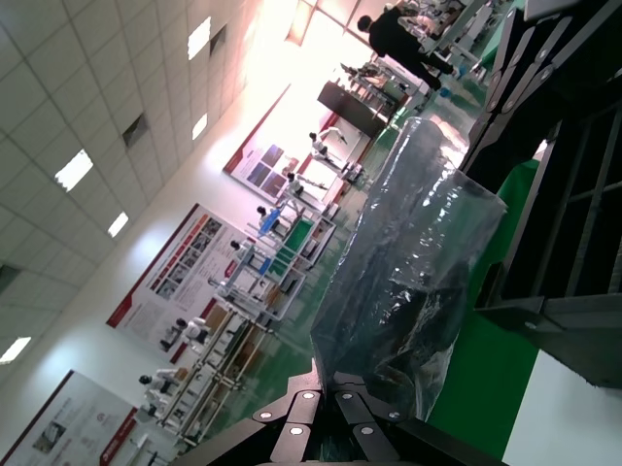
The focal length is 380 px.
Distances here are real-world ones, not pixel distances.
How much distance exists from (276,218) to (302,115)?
3.313 m

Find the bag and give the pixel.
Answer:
(408, 263)

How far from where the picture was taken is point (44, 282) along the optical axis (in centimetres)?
625.2

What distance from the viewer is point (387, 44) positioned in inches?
219.25

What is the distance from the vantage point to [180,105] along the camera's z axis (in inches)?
273.71

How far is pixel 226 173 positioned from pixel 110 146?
3.479 meters

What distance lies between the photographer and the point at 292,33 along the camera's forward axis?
9242 millimetres

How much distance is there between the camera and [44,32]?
3445 mm

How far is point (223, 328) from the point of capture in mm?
6927

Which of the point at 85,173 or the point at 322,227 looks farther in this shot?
the point at 322,227

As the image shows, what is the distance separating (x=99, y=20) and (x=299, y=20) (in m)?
6.241

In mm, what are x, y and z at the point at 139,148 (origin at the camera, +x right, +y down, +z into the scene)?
(-2888, -1427, 6483)

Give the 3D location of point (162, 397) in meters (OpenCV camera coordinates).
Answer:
(-2.659, 3.033, 6.906)

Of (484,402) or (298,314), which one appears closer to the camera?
(484,402)

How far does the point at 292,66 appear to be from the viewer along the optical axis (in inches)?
387.06

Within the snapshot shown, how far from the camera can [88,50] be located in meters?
4.077

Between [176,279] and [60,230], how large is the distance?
2889mm

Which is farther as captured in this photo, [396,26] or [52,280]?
[52,280]
